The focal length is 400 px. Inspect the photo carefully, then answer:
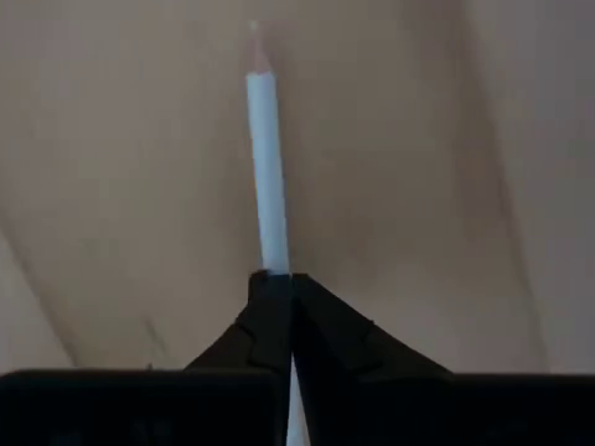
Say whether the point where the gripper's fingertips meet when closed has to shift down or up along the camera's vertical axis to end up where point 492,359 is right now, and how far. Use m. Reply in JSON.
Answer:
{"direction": "down", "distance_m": 0.021}

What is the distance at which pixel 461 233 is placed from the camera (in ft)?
0.377

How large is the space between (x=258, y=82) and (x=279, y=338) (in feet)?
0.217

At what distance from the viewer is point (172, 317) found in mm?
120

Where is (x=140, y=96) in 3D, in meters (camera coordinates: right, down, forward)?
(-0.042, -0.034, 0.104)

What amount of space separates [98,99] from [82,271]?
0.051m

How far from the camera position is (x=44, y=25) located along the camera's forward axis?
9.9 centimetres

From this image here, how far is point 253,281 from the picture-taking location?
0.116m

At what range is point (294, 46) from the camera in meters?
0.102

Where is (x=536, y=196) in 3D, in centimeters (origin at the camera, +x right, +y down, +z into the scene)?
(6.3, -0.7, 11.3)

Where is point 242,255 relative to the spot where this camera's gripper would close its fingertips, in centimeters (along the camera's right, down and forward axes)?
(-1.6, -1.1, 0.5)

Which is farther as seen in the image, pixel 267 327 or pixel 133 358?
pixel 133 358

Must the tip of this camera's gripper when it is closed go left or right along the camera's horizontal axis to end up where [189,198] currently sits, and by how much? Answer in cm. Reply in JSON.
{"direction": "left", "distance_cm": 3.0}

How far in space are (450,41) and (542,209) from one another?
0.168 ft

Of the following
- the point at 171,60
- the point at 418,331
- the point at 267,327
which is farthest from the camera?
the point at 418,331

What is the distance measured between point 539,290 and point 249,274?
8.3 cm

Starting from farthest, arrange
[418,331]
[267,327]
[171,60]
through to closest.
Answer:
1. [418,331]
2. [171,60]
3. [267,327]

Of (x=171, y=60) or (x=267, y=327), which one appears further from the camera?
(x=171, y=60)

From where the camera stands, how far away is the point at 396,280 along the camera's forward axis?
118mm

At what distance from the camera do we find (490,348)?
0.406 feet

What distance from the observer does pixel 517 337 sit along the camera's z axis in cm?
12.3

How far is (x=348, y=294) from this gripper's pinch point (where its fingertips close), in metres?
0.017

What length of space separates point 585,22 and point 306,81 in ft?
0.222

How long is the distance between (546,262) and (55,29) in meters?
0.147

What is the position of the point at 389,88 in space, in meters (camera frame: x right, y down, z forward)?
(0.023, -0.034, 0.105)

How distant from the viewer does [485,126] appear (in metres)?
0.108

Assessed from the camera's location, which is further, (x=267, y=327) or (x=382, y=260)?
(x=382, y=260)
